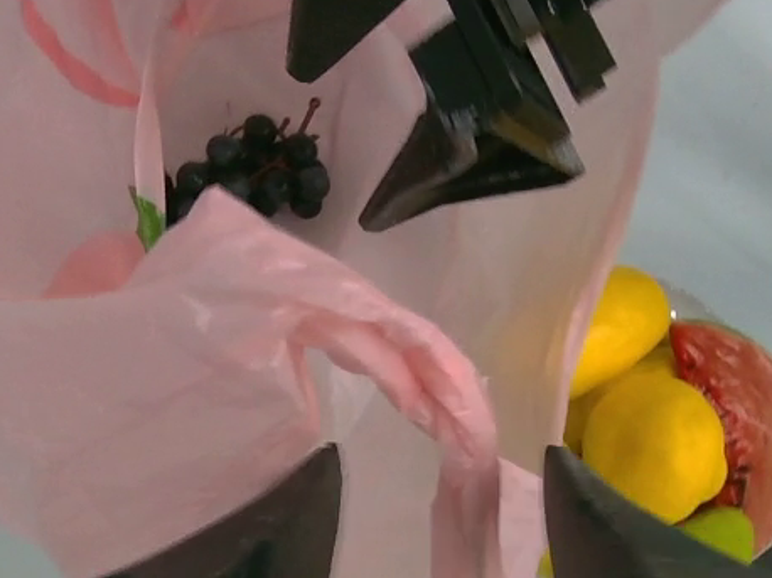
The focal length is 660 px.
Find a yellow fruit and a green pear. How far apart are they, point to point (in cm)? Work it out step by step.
Yellow fruit: pixel (653, 437), depth ≈ 32.4 cm
Green pear: pixel (723, 529), depth ≈ 35.6 cm
Gap in the image plane ≈ 7.2 cm
Depth gap = 35.6 − 32.4 = 3.2 cm
Total distance = √(gap in the image plane² + depth gap²) = √(7.2² + 3.2²) = 7.9 cm
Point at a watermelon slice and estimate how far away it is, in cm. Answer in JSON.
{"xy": [739, 378], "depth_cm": 37.8}
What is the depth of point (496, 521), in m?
0.146
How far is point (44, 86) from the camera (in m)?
0.196
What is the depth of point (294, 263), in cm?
13.1
